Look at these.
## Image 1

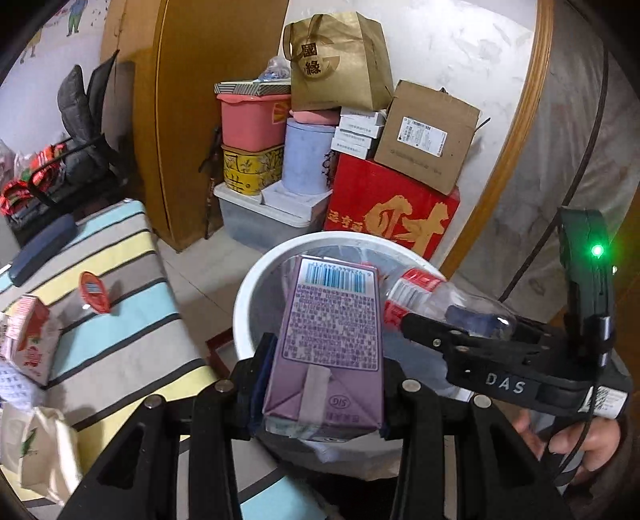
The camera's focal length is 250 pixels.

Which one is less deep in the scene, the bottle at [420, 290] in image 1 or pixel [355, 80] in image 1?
the bottle at [420, 290] in image 1
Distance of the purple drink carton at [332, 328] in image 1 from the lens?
approximately 8.5 cm
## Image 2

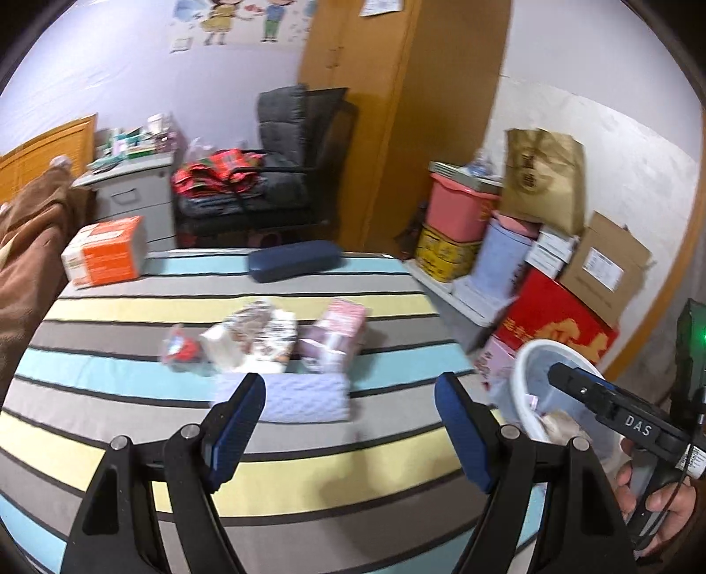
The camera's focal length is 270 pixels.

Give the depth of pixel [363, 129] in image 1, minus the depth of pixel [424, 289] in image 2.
-41.4 cm
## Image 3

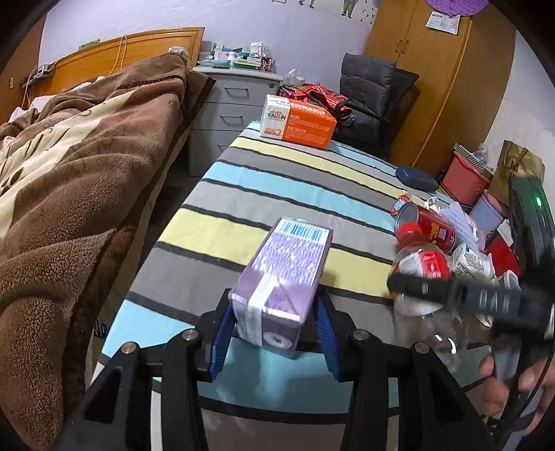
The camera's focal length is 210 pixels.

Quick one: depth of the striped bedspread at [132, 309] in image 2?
approximately 25.7 cm
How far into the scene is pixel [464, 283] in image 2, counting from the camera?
approximately 92.5 cm
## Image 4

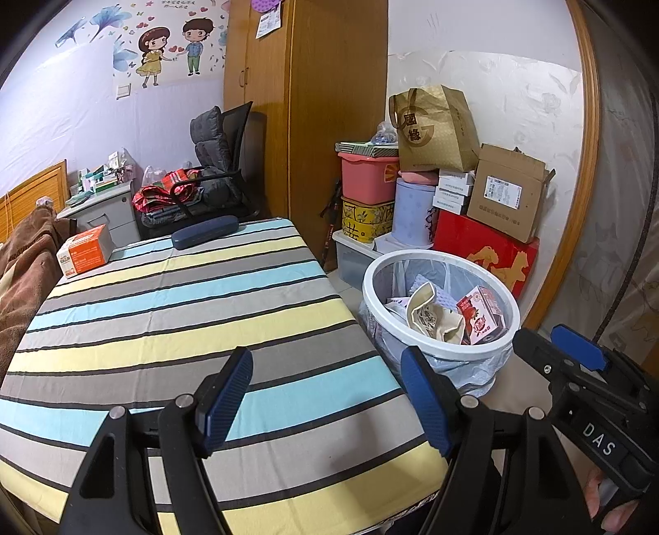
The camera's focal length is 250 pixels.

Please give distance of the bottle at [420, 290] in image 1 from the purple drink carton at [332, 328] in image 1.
approximately 12.2 cm
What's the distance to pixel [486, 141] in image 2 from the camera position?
approximately 90.2 cm
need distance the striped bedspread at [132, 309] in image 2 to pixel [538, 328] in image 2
approximately 105.1 cm
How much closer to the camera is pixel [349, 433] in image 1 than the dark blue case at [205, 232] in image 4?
38.4 cm
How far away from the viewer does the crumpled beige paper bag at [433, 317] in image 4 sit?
approximately 33.9 cm
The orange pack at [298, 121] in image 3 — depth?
approximately 32.3 cm
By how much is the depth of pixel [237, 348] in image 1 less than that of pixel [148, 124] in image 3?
24.6 cm
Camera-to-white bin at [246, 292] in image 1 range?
approximately 20.8 cm
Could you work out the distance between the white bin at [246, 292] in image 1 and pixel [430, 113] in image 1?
approximately 61.6 cm
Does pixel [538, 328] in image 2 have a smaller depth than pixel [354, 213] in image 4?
yes
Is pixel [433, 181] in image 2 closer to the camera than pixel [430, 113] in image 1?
no
